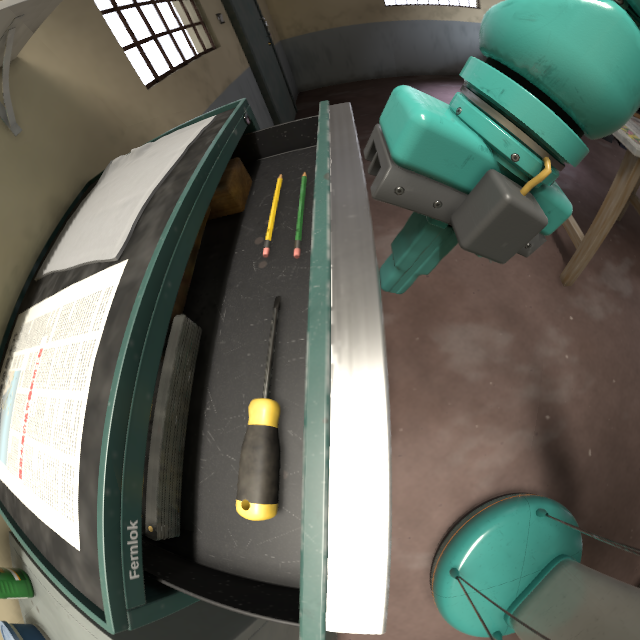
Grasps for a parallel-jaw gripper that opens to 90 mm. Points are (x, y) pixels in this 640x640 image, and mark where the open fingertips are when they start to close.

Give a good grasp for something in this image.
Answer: [[288, 218], [315, 213]]

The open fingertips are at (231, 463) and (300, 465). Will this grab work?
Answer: Yes

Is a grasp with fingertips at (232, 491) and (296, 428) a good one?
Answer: Yes

